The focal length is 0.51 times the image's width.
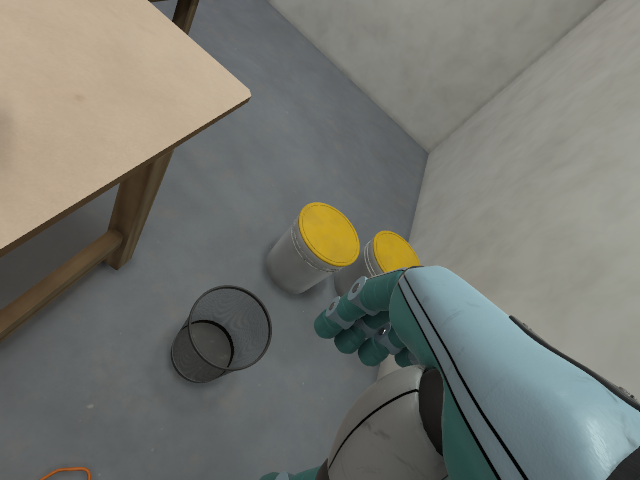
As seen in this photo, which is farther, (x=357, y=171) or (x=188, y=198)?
(x=357, y=171)

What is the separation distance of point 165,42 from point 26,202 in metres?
0.463

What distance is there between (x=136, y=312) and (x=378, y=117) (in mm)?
2728

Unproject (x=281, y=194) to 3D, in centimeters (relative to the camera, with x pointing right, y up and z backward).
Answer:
(-21.3, 25.1, -185.9)

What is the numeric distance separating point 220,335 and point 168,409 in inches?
11.38

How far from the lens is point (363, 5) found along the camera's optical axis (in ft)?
9.364

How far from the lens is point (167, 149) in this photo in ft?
1.836

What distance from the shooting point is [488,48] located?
274.8cm

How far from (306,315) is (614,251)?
113.2 centimetres

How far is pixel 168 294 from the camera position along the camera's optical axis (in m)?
1.236

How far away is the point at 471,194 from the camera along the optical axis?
2.056m

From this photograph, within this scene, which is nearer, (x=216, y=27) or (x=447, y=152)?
(x=216, y=27)

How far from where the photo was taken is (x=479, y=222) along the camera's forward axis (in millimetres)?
1768

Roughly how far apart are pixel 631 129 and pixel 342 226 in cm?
118.9

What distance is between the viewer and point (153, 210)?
1372 millimetres

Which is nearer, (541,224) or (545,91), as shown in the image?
(541,224)

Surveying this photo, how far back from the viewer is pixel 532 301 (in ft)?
3.783

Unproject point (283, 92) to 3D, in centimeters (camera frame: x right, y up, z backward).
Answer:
(-26.3, 106.1, -242.1)

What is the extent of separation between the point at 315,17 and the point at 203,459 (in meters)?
3.353

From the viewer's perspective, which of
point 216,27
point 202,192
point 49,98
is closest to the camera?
point 49,98

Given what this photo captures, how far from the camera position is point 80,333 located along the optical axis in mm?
1027

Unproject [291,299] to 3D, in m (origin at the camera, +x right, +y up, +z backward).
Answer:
(-0.130, -0.272, -1.538)

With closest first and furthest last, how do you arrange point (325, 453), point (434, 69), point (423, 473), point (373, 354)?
point (423, 473) < point (373, 354) < point (325, 453) < point (434, 69)
